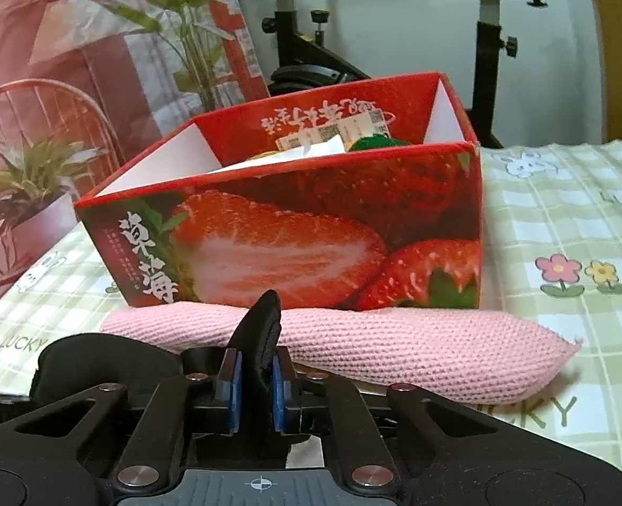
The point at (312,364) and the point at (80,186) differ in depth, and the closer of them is the point at (312,364).
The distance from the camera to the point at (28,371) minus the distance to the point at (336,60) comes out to -0.740 metres.
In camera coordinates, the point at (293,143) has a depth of 0.453 metres.
